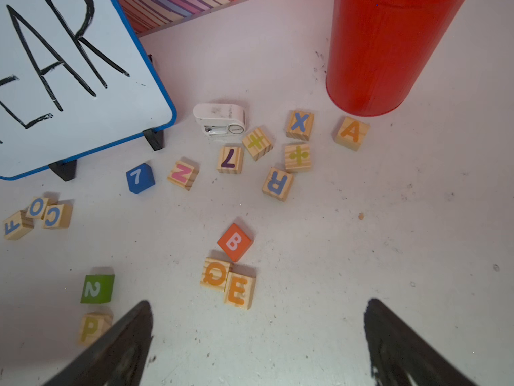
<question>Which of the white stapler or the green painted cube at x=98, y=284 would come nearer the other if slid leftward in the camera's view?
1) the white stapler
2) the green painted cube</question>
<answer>1</answer>
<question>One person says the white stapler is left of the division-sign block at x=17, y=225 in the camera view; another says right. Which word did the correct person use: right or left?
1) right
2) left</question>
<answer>1</answer>
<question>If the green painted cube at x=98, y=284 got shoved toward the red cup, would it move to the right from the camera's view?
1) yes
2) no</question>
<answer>1</answer>
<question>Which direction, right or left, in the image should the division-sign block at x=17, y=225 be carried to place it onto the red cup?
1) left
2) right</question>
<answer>2</answer>
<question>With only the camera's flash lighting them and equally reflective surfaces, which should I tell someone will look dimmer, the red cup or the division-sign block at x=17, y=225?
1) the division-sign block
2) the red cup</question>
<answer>1</answer>
